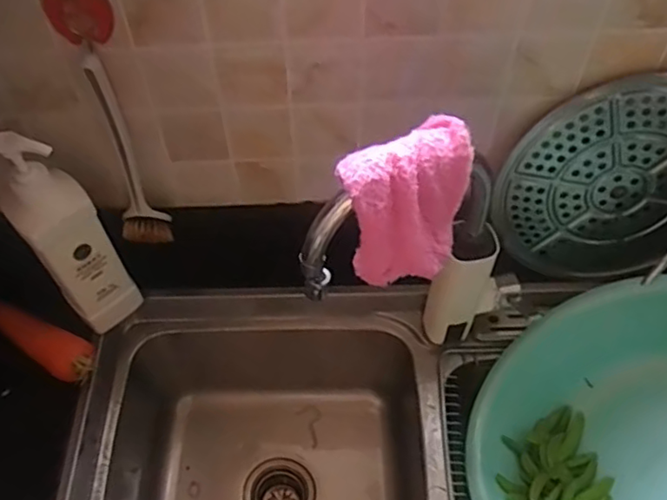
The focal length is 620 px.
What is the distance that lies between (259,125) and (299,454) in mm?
512

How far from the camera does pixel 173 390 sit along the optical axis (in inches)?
38.08

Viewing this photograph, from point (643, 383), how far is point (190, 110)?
2.108 feet

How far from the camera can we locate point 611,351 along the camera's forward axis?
2.628 ft

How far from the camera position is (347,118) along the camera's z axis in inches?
27.73

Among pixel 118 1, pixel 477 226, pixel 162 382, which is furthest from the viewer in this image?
pixel 162 382

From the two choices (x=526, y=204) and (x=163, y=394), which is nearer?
(x=526, y=204)

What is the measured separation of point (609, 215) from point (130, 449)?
2.512 ft

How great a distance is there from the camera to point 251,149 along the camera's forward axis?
737 millimetres

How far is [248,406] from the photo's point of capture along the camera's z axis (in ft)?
3.15

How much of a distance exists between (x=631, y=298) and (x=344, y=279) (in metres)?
0.35

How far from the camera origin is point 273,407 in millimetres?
972

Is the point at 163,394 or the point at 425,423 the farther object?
the point at 163,394

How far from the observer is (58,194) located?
0.64 metres

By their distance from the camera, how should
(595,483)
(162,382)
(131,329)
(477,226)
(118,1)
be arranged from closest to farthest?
(118,1) < (477,226) < (595,483) < (131,329) < (162,382)

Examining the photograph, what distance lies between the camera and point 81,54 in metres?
0.62

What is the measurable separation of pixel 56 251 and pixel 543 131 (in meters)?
0.55

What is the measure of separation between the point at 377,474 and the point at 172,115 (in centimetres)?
59.9

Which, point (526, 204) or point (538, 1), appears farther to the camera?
point (526, 204)

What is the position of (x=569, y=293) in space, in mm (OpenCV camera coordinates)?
(295, 58, 783)

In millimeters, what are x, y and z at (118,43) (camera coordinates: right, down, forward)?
(-210, -198, 623)

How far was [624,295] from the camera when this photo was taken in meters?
0.77

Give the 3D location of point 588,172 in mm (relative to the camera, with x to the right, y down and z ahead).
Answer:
(293, -85, 740)
